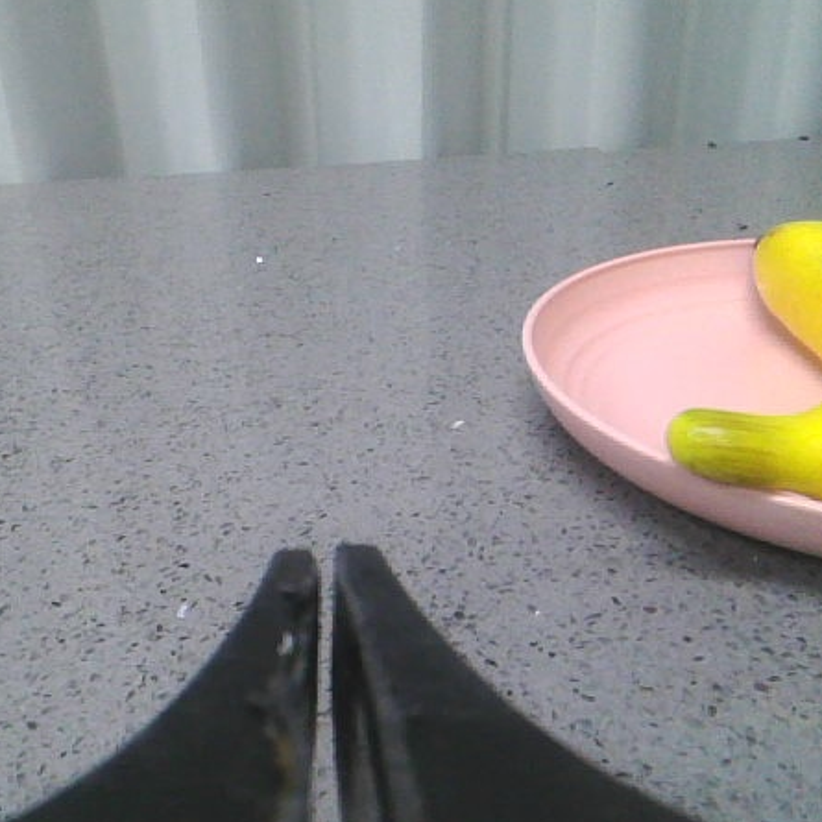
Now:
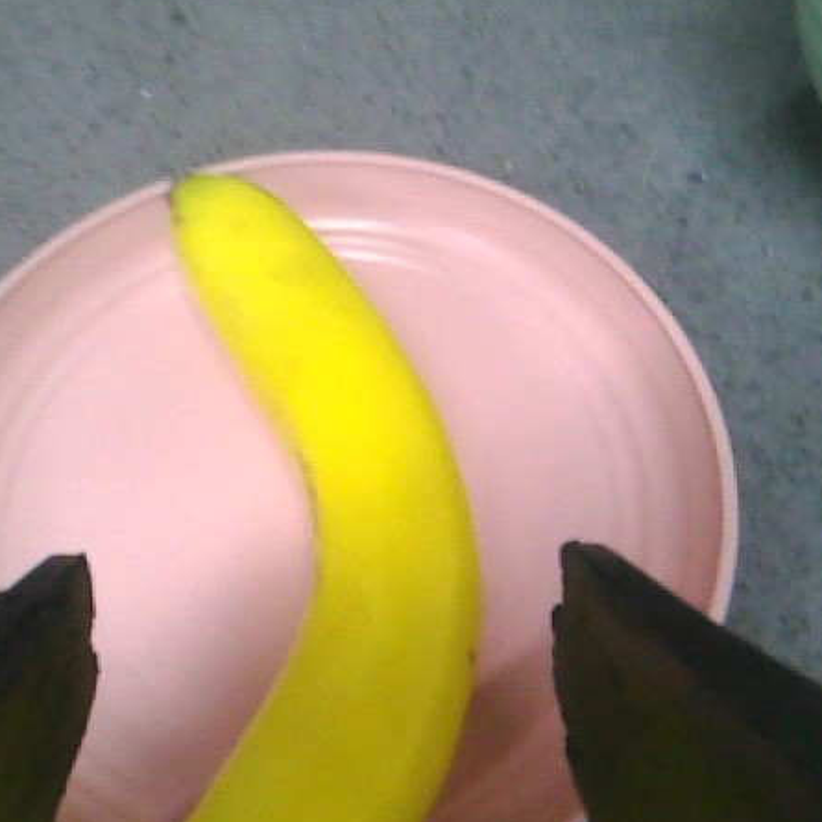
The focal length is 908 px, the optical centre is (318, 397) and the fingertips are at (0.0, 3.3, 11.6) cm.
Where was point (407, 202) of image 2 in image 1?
out of view
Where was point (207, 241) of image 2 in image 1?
[800, 235]
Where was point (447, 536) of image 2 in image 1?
out of view
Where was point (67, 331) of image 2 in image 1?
[636, 310]
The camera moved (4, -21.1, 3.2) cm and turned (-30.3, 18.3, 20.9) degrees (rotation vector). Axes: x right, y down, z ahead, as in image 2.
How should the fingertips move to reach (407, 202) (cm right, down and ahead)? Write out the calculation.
Match in image 1: out of view, so can't triangulate
Estimated depth ≈ 27.2 cm
Right of the camera = (x - centre x) × depth / focal length = (407 - 318) × 27.2 / 908 = 2.7 cm
Down from the camera = (y - centre y) × depth / focal length = (202 - 397) × 27.2 / 908 = -5.8 cm
Offset = (right, down, depth) - fingertips = (2.7, -5.8, 27.2) - (0.0, 3.3, 11.6) = (2.7, -9.1, 15.6) cm
Between the fingers? no
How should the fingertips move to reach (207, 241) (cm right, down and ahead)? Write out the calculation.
Match in image 1: (800, 235)
Lens distortion: small
Without the rotation = (800, 235) rotated by (30.3, -18.3, -20.9) degrees = (363, -473)
Parallax in y = -473 - 241 = -714 px
Pixels from centre = -473 - 397 = -870 px
Depth = (focal length × move down - pixels from centre × move ahead) / parallax = (908 × (-21.1) - (-870) × 3.2) / (-714) = (-19158.8 - (-2784)) / (-714) = -16374.8 / (-714) = 22.9 cm
Right of the camera = (x - centre x) × depth / focal length = (207 - 318) × 22.9 / 908 = -2.8 cm
Down from the camera = (y - centre y) × depth / focal length = (241 - 397) × 22.9 / 908 = -3.9 cm
Offset = (right, down, depth) - fingertips = (-2.8, -3.9, 22.9) - (0.0, 3.3, 11.6) = (-2.8, -7.2, 11.3) cm
Between the fingers? no
